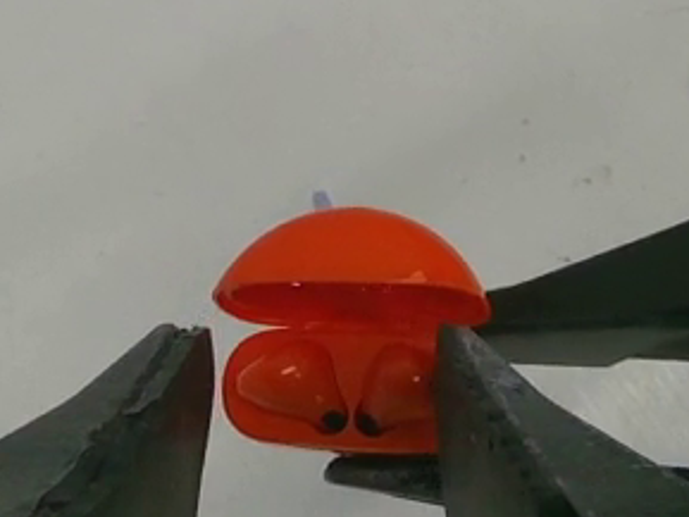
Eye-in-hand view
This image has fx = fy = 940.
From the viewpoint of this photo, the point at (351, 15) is 42 centimeters away.
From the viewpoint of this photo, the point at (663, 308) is 15 centimeters away.
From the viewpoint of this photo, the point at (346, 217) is 16 centimeters away.
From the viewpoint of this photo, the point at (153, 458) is 11 centimeters away.
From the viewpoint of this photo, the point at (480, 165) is 40 centimeters away.
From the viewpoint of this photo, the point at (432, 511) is 36 centimeters away.
